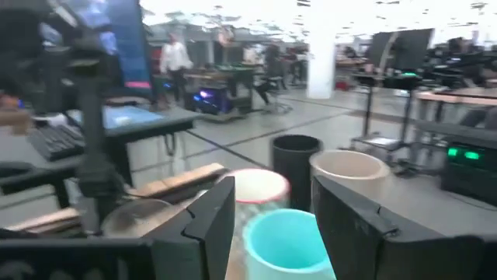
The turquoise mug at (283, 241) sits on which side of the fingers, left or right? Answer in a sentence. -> To reach the turquoise mug at (283, 241), the hand has to go right.
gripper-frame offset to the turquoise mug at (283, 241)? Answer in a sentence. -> Measured from the fingertips in the tool frame, the turquoise mug at (283, 241) lies 0.025 metres right, 0.138 metres down and 0.118 metres forward.
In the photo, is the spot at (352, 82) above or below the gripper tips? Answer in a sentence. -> The spot at (352, 82) appears above the gripper tips in the photo.
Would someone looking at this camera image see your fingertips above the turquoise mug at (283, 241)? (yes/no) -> Yes.
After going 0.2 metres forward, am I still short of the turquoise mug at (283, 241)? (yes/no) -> No
